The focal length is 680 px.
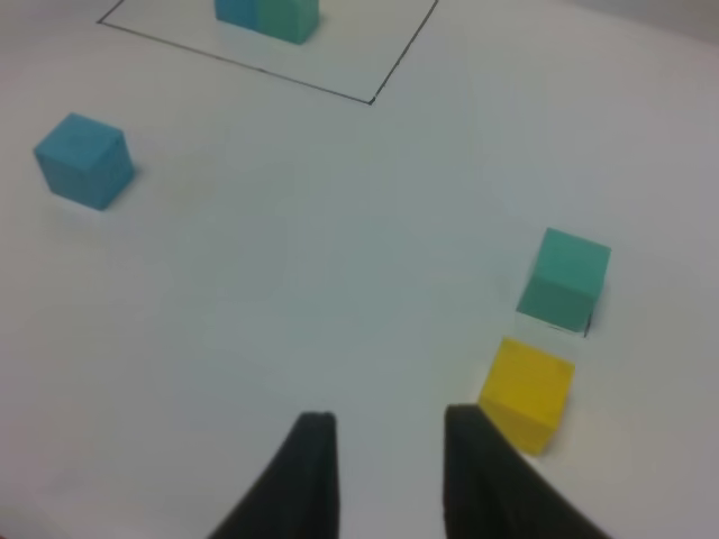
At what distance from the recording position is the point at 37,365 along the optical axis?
1.273 feet

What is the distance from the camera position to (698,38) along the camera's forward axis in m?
0.640

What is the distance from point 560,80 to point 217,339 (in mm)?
371

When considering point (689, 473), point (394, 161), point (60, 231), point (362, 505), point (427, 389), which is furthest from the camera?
point (394, 161)

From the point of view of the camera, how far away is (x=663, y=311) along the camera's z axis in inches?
17.49

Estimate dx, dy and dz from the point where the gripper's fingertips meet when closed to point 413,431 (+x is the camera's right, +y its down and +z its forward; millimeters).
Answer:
(26, 60, 260)

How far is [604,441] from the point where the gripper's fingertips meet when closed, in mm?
38

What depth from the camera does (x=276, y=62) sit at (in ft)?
1.879

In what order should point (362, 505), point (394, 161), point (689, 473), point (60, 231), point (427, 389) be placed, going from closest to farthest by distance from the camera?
point (689, 473)
point (362, 505)
point (427, 389)
point (60, 231)
point (394, 161)

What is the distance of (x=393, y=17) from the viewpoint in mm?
624

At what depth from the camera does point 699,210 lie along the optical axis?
503mm

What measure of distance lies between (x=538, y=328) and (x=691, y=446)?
0.105m

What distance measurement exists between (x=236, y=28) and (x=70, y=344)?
326 millimetres

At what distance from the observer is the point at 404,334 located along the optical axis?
1.373 feet

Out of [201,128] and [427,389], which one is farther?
[201,128]

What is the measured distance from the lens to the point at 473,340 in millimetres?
420

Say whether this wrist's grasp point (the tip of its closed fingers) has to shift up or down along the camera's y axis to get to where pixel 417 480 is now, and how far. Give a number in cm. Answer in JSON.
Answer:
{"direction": "down", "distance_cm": 8.1}

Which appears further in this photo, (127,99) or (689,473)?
(127,99)

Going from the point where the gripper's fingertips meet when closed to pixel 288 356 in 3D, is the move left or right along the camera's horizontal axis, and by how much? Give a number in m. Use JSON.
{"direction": "left", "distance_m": 0.046}

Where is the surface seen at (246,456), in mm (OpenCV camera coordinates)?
(-61, 99, 364)

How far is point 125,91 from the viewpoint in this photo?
0.535 m

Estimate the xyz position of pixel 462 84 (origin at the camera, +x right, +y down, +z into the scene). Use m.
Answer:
(0.084, -0.155, 0.573)

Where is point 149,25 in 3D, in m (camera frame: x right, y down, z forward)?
(-0.181, -0.210, 0.590)

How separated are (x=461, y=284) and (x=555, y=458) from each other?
0.403ft

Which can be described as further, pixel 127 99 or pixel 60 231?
pixel 127 99

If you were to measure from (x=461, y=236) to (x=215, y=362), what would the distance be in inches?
7.34

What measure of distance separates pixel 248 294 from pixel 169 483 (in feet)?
1.066
